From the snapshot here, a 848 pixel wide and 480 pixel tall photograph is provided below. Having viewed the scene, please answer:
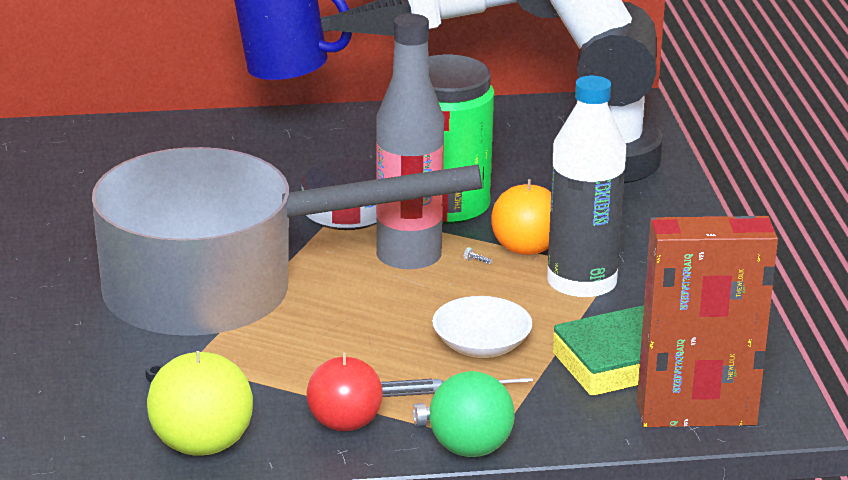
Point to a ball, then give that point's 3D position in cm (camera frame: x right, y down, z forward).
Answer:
(471, 414), at (3.6, 13.3, 159.1)

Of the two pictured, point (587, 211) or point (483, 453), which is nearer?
point (483, 453)

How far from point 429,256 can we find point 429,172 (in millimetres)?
116

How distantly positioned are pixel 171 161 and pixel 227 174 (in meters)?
0.052

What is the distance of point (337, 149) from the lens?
2.087m

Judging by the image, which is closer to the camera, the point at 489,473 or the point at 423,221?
the point at 489,473

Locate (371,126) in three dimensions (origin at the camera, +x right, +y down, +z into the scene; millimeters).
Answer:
(-54, -116, 2133)

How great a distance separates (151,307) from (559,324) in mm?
346

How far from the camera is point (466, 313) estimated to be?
1.794 m

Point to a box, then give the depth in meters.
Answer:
(705, 320), 1.623 meters

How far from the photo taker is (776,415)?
1688 millimetres

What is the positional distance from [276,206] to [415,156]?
0.135m

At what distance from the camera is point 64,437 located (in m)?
1.649

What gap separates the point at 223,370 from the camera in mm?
1605

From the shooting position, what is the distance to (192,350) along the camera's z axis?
1.761 m

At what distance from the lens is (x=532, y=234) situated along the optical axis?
1874 mm

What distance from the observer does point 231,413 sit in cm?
159.5

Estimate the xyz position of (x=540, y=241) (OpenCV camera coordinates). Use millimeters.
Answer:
(105, 1, 1879)

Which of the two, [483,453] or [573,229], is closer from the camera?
[483,453]
